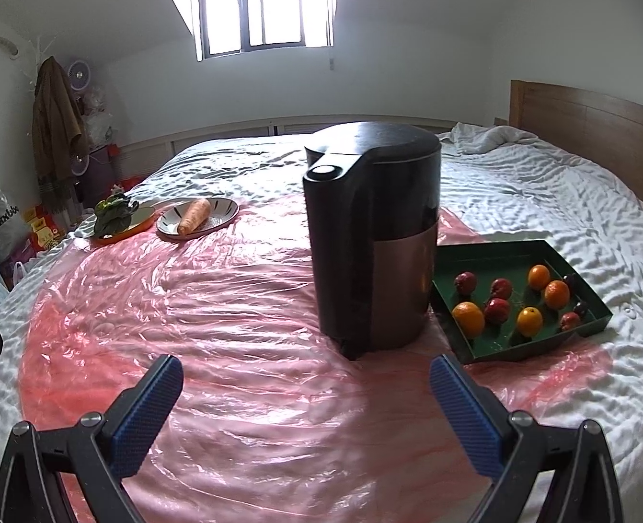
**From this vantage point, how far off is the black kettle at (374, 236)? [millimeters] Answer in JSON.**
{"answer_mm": 249}

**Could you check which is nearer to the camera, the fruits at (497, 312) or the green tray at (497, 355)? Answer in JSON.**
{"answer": "green tray"}

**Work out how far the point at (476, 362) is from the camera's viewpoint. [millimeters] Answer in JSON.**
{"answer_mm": 272}

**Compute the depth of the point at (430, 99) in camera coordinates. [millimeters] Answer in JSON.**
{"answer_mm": 1828}

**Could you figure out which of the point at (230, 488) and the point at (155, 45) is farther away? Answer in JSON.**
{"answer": "point at (155, 45)"}

